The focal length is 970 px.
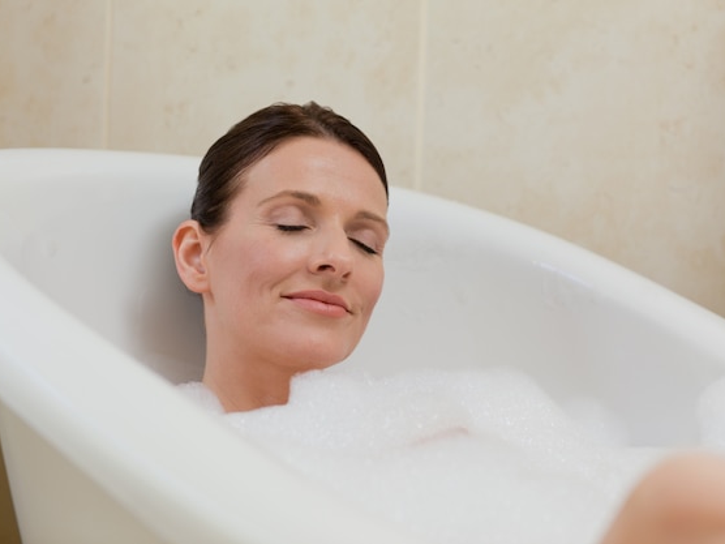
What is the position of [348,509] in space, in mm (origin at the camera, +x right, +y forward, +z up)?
(-7, 466, -113)

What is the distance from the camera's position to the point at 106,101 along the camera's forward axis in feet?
5.00

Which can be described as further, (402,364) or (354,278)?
(402,364)

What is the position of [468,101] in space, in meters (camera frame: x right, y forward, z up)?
(0.16, 1.44, 0.25)

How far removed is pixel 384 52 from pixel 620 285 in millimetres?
546

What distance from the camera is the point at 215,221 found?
1028 mm

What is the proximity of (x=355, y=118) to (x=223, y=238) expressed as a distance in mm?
502

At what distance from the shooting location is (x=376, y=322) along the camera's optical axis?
1216 mm

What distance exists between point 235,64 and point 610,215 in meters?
0.60

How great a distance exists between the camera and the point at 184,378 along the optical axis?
1114 millimetres

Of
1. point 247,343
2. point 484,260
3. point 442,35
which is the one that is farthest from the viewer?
point 442,35

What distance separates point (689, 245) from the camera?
4.54ft

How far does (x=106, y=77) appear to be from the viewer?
60.0 inches

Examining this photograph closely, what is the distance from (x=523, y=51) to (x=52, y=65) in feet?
2.44

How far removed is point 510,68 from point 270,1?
0.37m

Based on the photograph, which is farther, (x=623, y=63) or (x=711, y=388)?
(x=623, y=63)

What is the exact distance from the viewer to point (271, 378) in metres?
1.01

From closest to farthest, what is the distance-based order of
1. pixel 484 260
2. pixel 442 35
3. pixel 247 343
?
pixel 247 343, pixel 484 260, pixel 442 35

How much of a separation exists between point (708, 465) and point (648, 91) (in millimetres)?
1094

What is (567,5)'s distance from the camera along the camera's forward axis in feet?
4.63

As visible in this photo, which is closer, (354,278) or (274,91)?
(354,278)

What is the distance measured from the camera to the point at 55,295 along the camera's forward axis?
97 cm

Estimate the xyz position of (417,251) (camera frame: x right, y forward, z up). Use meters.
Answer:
(0.07, 1.22, 0.03)
